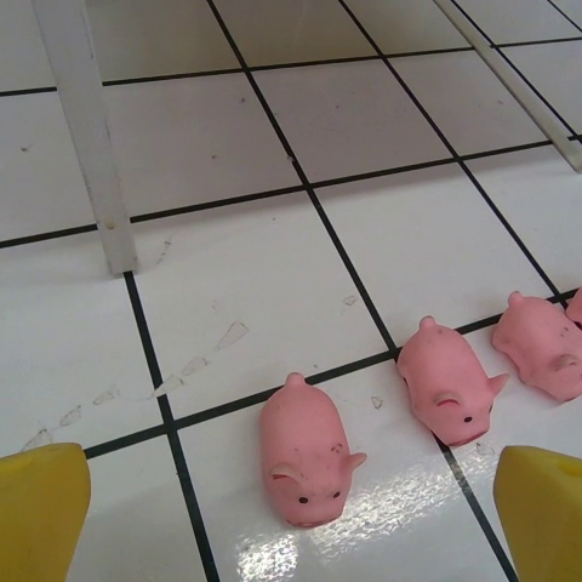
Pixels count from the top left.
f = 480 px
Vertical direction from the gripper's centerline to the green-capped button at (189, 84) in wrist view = Not in this picture
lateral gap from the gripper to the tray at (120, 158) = No tray in view
